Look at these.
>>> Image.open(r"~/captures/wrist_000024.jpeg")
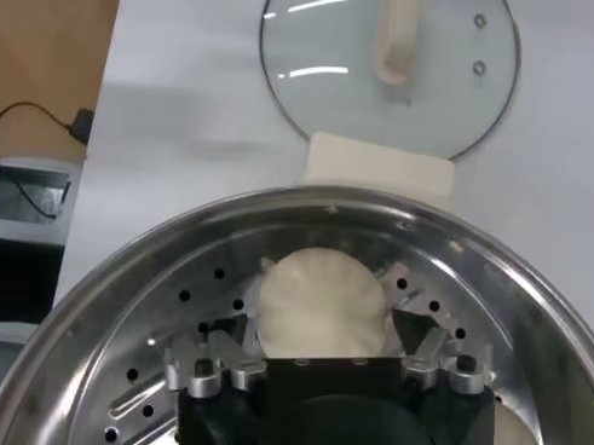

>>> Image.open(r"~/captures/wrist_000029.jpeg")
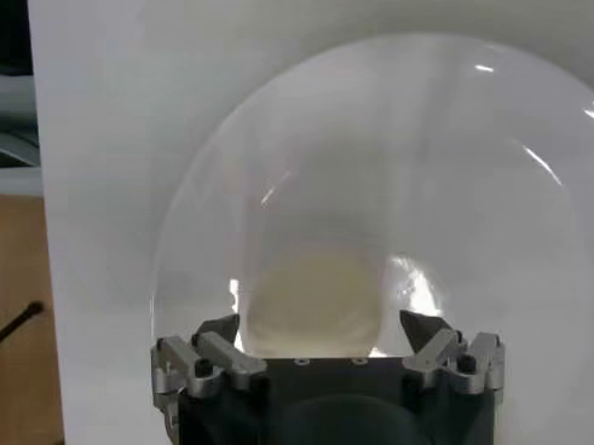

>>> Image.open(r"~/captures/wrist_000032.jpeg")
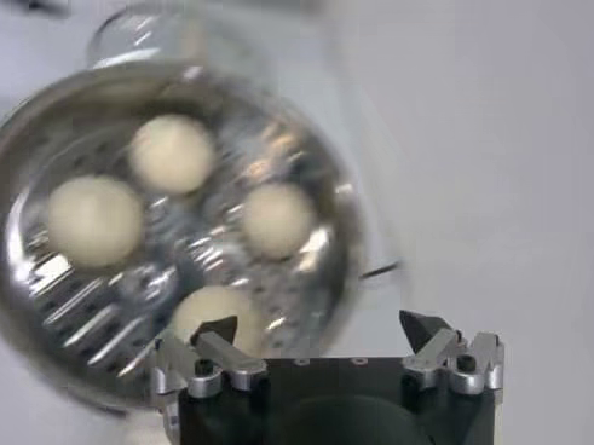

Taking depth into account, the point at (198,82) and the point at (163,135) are 65 mm apart.
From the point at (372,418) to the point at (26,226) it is 324 mm.
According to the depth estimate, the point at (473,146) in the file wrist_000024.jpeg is 407 mm from the camera.
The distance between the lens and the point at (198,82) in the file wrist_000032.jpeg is 382 mm.
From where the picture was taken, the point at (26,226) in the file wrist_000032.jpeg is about 328 mm away.
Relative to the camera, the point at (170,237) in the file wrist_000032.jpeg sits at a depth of 369 mm.
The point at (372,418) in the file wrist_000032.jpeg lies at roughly 126 mm from the camera.
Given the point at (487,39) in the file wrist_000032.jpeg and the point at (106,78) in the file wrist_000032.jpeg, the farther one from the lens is the point at (487,39) in the file wrist_000032.jpeg.
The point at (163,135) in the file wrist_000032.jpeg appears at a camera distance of 361 mm.
